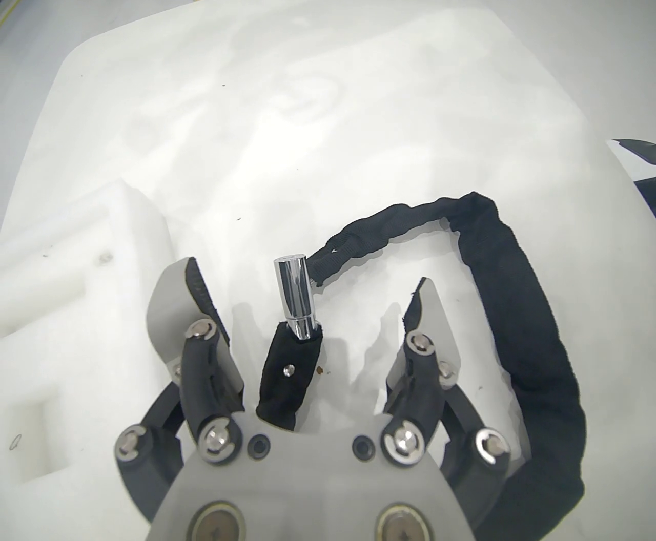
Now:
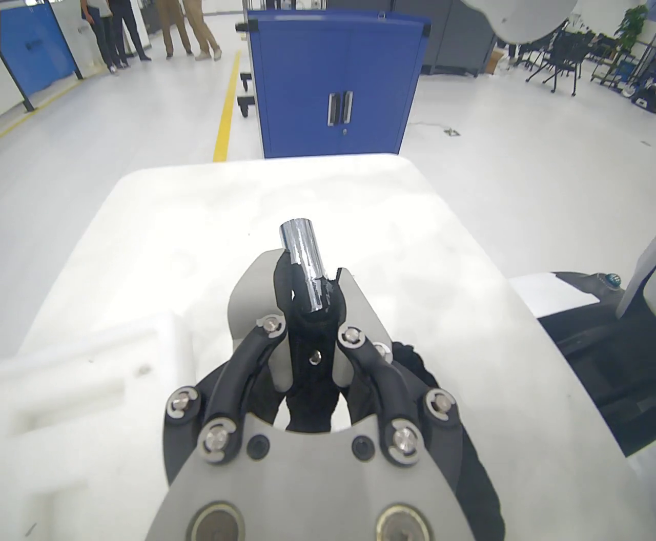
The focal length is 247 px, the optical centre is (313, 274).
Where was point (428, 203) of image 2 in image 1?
[475, 20]
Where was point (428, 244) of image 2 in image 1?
[477, 72]
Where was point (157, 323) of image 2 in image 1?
[110, 200]
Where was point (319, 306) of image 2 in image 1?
moved
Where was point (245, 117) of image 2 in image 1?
out of view
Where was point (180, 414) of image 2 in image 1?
on the gripper
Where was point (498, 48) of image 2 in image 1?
out of view
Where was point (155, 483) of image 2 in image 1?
[130, 380]
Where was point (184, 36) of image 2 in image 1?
out of view
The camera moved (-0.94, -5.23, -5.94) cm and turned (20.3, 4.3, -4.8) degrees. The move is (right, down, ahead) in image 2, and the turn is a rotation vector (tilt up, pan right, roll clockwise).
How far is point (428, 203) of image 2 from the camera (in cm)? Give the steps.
Same point in image 1: (475, 20)
Lens distortion: too large to triangulate
Depth by eye: about 42.9 cm
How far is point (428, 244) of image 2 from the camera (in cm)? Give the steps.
Same point in image 1: (477, 72)
Lens distortion: too large to triangulate
Depth by eye: about 36.2 cm
